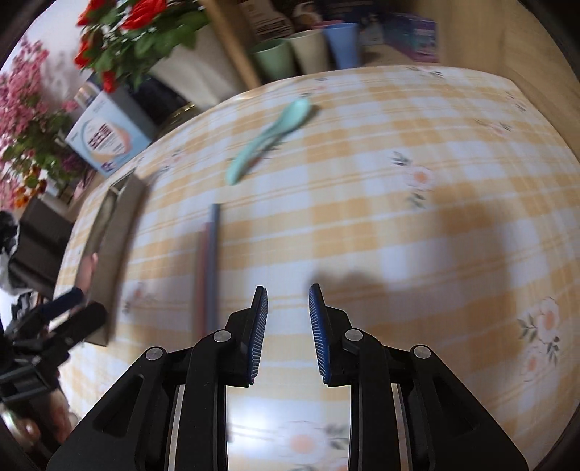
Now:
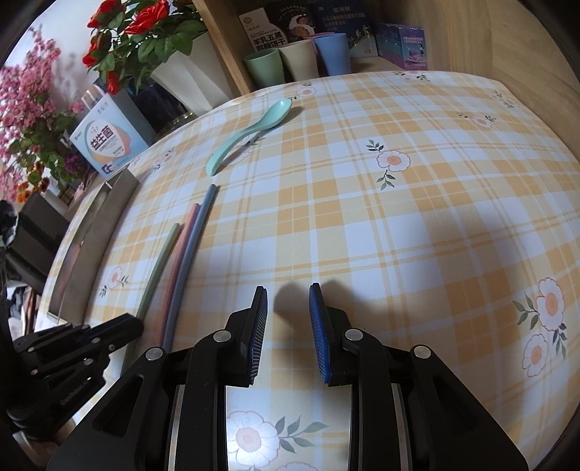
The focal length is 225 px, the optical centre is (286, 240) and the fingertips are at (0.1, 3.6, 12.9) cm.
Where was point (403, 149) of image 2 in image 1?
[428, 164]
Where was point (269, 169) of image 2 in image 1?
[294, 180]
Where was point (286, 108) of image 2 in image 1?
[304, 109]
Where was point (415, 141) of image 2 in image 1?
[439, 155]
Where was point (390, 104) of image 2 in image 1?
[410, 107]
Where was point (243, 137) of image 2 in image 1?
[262, 142]
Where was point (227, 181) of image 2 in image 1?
[250, 192]
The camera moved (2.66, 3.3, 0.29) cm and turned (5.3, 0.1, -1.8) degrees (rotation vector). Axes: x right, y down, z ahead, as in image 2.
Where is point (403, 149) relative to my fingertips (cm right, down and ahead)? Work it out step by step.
In image 1: (428, 164)
Lens distortion: noticeable, but triangulation still works here
Without the rotation = (428, 164) rotated by (-5.3, -0.1, 1.8) degrees = (426, 191)
Shift in y = 191 - 149 = 42 px
Pixels from centre = 191 - 240 = -49 px
Depth = (focal length * move down - pixels from centre * move ahead) / shift = (225 * 3.3 - (-49) * 0.29) / 42 = (742.5 - (-14.21)) / 42 = 756.71 / 42 = 18.0 cm
Right of the camera ~ 11.1 cm
Down from the camera ~ -8.7 cm
Offset = (right, down, depth) - fingertips = (11.1, -8.7, 18.0) - (0.1, 3.6, 12.9) = (11.0, -12.3, 5.1) cm
Between the fingers? no
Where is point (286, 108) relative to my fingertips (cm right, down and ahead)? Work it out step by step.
In image 1: (304, 109)
Lens distortion: too large to triangulate
Estimated depth ~ 25.4 cm
Right of the camera ~ 0.1 cm
Down from the camera ~ -17.1 cm
Offset = (right, down, depth) - fingertips = (0.1, -17.1, 25.4) - (0.1, 3.6, 12.9) = (0.0, -20.7, 12.5) cm
Between the fingers? no
